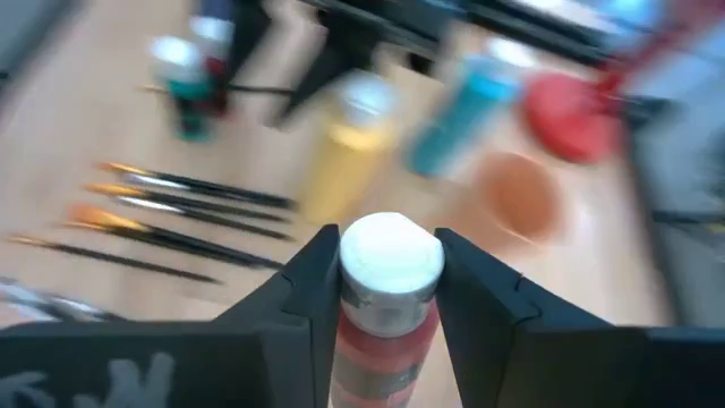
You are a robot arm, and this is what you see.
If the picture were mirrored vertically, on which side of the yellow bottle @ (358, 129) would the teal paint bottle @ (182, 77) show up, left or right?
Left
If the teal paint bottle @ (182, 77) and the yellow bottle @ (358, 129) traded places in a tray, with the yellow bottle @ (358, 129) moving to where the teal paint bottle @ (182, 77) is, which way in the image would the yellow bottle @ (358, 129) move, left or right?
Left
